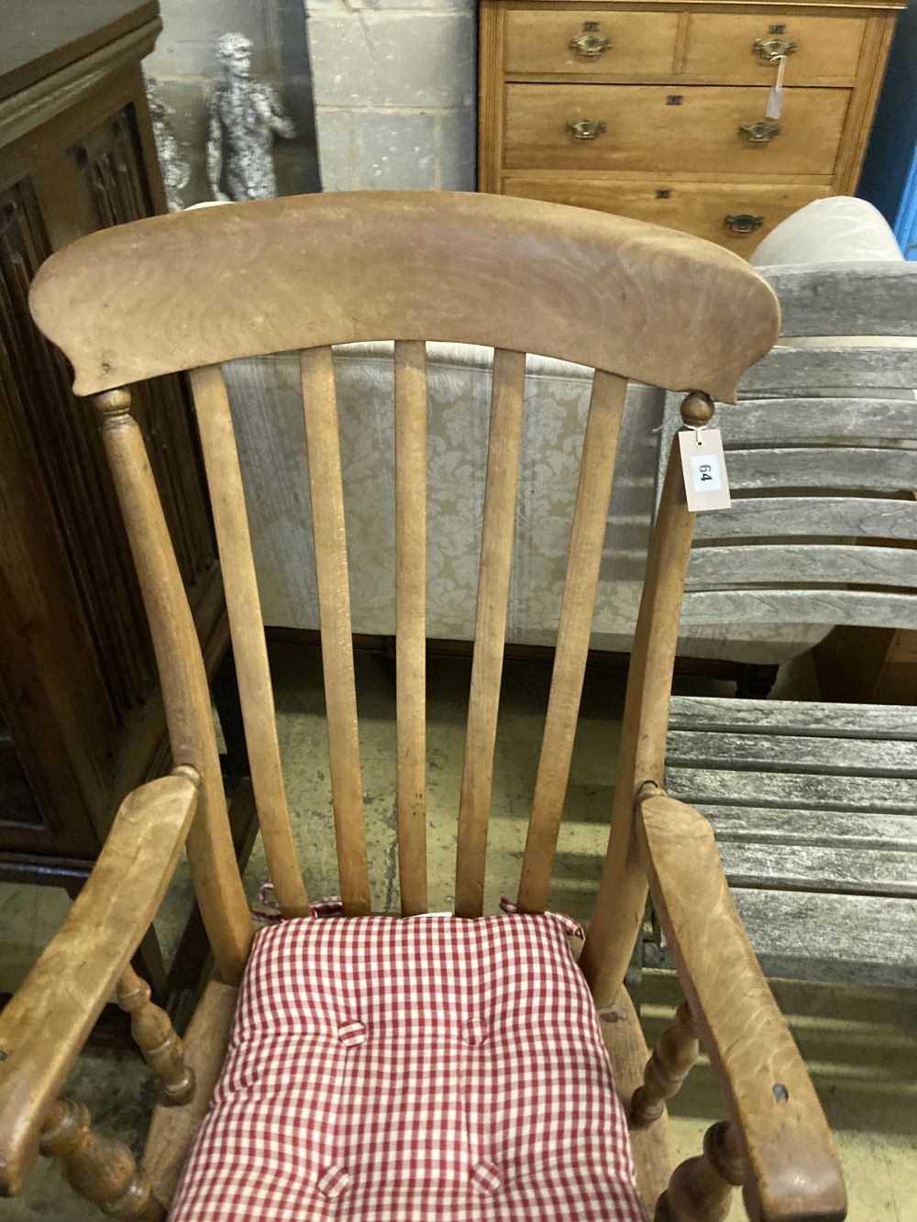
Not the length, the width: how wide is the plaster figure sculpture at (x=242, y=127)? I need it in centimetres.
21.4
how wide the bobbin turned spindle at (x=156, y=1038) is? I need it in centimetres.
3.3
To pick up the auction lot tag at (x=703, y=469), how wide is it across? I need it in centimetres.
3.4
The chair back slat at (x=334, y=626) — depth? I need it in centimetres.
117.9
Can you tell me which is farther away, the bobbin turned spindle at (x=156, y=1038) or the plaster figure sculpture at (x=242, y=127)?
plaster figure sculpture
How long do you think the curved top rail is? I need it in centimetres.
56.7
